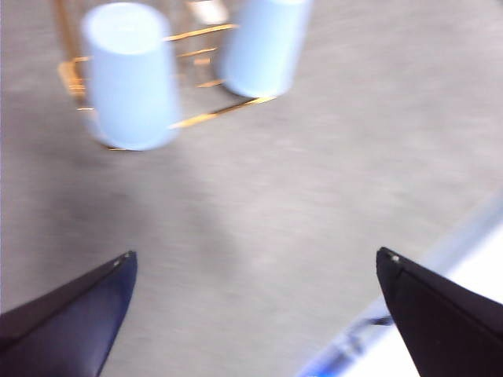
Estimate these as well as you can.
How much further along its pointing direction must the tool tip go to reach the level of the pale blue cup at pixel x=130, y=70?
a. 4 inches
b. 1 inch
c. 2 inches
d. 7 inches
d
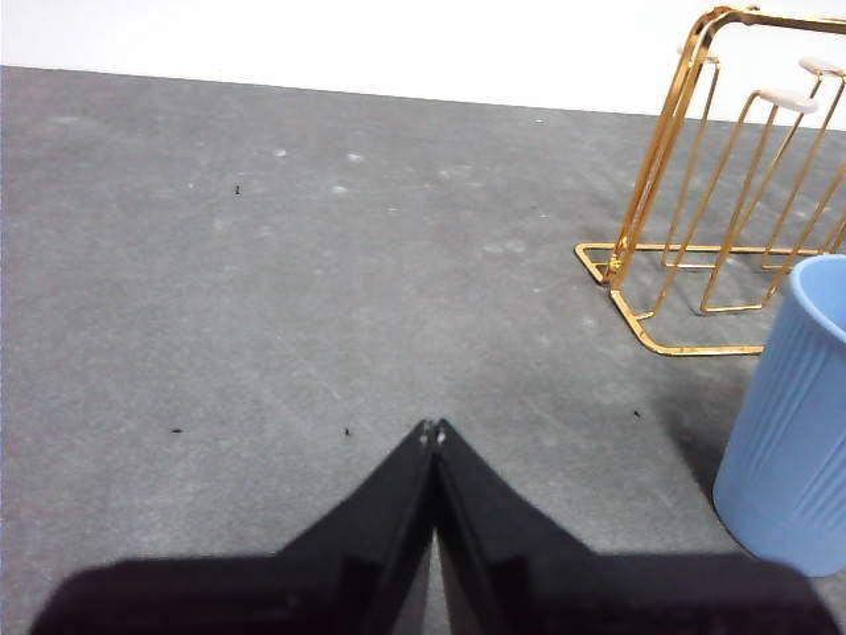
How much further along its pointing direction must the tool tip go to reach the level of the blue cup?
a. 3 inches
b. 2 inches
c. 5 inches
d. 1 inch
a
